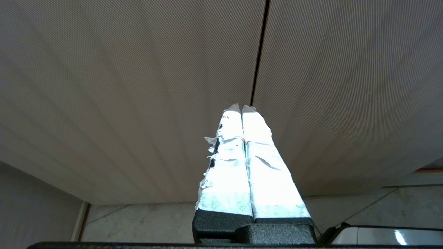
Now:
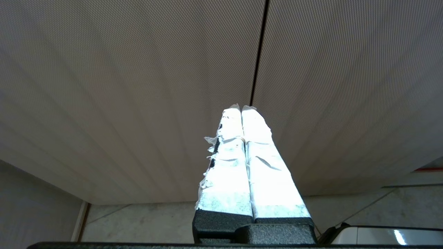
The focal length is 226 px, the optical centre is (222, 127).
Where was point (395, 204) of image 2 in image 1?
[395, 204]
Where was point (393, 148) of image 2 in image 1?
[394, 149]
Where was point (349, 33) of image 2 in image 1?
[350, 33]
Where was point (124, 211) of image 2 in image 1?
[124, 211]
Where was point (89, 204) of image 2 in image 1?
[89, 205]
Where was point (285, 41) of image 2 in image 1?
[286, 41]
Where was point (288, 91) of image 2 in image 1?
[288, 92]
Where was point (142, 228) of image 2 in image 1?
[142, 228]
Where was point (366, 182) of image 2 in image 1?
[366, 182]
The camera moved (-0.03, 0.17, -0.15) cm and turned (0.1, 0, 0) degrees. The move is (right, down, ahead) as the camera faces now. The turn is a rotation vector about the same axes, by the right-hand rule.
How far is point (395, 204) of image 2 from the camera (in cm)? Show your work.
Match in image 1: (395, 204)
Lens distortion: small
Without the rotation = (395, 204) rotated by (-0.1, 0, 0) degrees = (395, 204)
Parallax in x = 395 - 395 = 0 px, too small to triangulate
Depth by eye ~ 71.1 cm
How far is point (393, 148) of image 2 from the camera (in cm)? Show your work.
Match in image 1: (394, 149)
Lens distortion: small
Without the rotation = (394, 149) rotated by (-0.1, 0, 0) degrees = (394, 149)
Parallax in x = 394 - 393 = 1 px, too small to triangulate
Depth by eye ~ 41.9 cm
